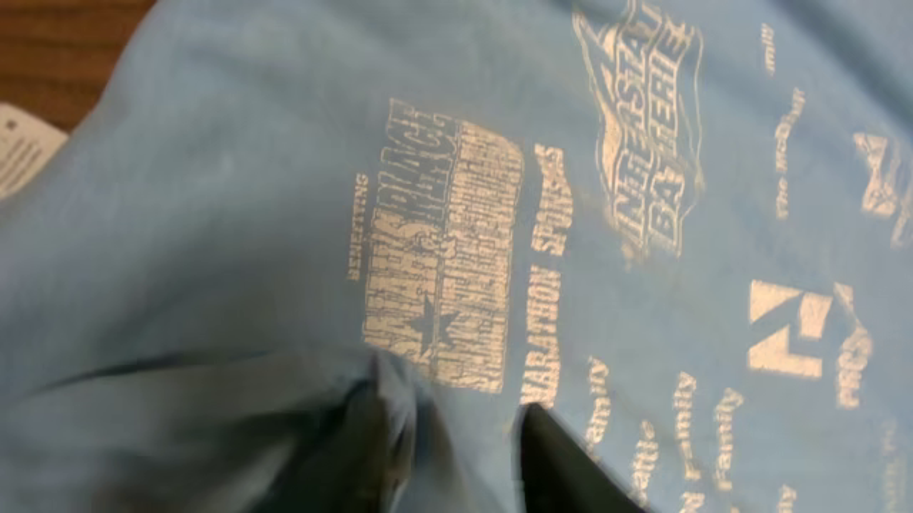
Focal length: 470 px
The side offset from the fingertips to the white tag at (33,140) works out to 11.4 cm to the left.
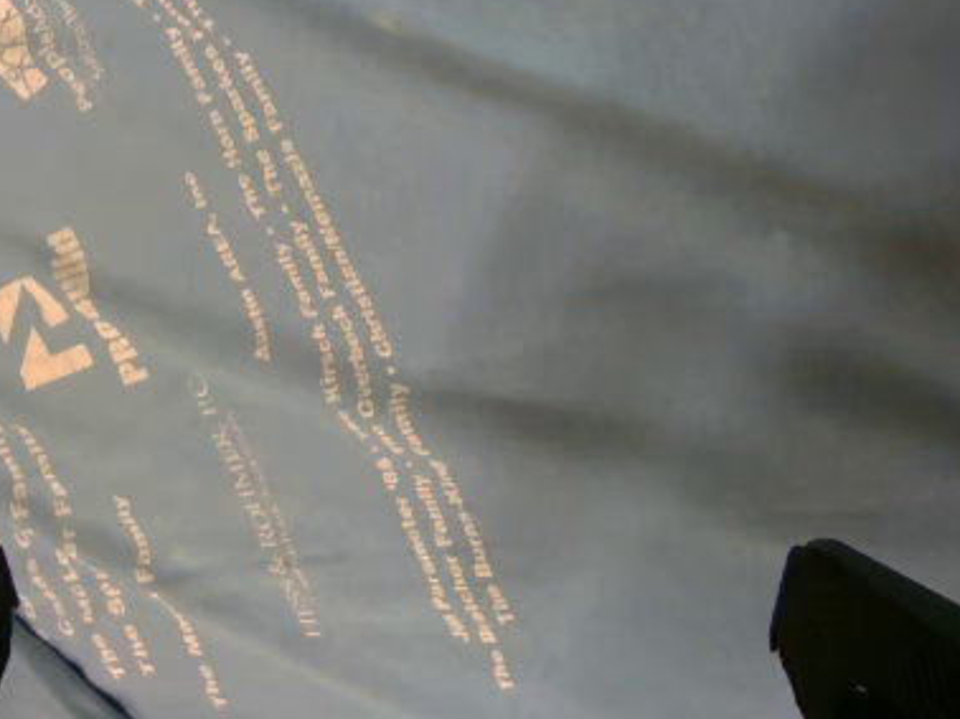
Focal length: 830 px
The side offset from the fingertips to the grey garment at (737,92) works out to 6.4 cm to the right.
